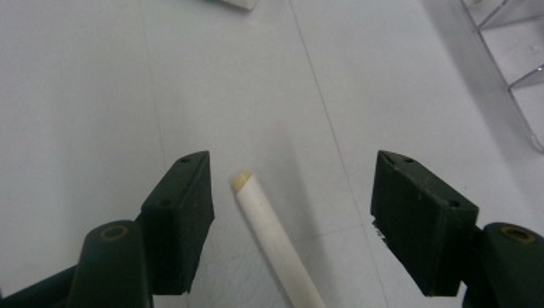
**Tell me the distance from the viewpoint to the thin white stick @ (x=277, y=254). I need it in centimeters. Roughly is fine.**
15 centimeters

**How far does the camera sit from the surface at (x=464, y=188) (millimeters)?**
166 millimeters

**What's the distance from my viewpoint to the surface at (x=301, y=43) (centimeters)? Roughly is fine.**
19 centimeters

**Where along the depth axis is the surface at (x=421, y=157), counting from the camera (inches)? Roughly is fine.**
7 inches

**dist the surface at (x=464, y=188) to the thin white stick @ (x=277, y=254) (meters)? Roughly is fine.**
0.11 meters

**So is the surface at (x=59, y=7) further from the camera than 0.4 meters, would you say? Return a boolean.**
False

